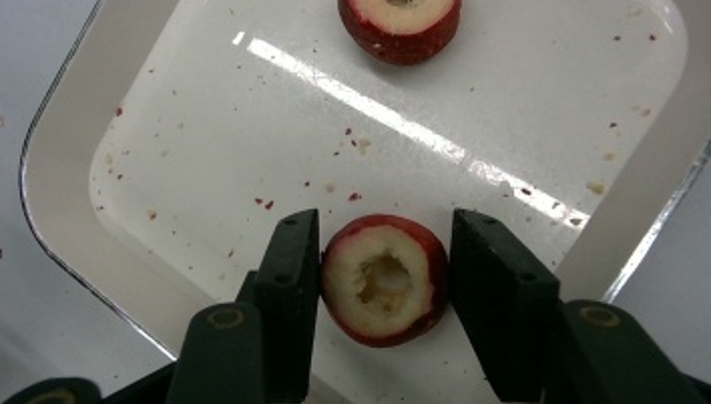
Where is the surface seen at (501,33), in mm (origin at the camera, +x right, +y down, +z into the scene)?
(38, -44, 114)

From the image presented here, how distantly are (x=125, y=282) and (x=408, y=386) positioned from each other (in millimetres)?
84

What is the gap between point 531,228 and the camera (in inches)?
4.28

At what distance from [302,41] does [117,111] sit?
6.4cm

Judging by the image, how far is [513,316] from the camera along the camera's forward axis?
2.65 inches

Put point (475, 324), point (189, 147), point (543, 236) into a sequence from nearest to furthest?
point (475, 324) < point (543, 236) < point (189, 147)

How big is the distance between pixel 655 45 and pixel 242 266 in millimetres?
120

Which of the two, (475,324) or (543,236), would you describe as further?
(543,236)

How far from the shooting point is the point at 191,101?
13.2cm

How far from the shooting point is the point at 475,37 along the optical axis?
0.379ft

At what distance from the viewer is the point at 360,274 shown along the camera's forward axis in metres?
0.08

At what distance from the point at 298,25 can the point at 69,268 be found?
0.307 ft

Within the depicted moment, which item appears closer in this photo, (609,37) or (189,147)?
(609,37)

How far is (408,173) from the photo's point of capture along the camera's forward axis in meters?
0.12

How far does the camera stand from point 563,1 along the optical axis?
0.11 m

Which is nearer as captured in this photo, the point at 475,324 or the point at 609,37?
the point at 475,324

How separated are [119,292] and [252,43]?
8.0cm

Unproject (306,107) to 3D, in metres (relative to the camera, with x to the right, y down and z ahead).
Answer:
(-0.014, -0.027, 0.124)

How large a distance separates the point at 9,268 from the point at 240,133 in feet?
0.32

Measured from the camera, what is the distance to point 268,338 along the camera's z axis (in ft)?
0.23

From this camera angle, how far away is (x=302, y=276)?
0.239 ft

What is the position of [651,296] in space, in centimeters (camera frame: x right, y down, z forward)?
(7.1, 2.3, 10.5)

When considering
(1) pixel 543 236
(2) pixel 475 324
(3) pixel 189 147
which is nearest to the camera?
(2) pixel 475 324
